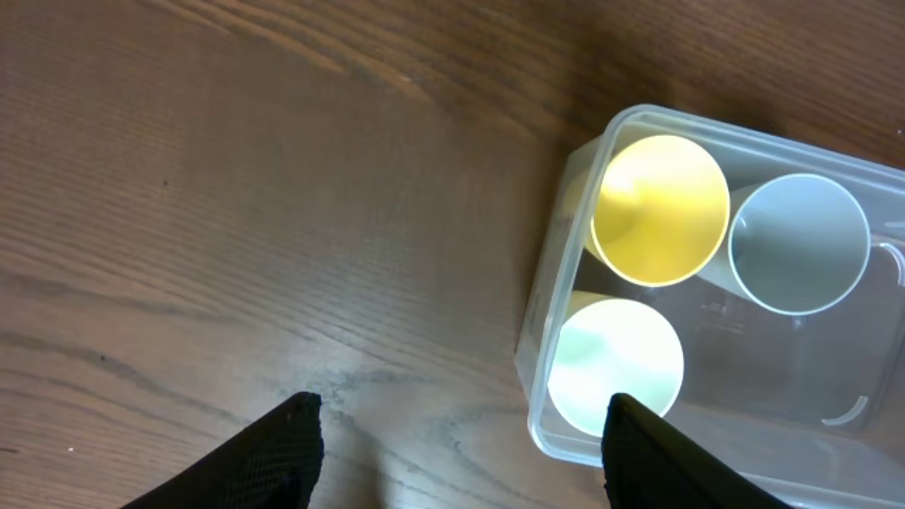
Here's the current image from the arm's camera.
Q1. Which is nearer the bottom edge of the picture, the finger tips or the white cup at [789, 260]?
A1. The finger tips

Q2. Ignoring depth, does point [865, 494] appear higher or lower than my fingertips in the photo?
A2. Lower

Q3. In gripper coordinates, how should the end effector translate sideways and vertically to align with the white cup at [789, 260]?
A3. 8.3 inches right, 2.3 inches down

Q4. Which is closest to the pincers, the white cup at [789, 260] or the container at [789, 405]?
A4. The white cup

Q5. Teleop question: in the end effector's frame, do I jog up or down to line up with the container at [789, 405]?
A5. Down

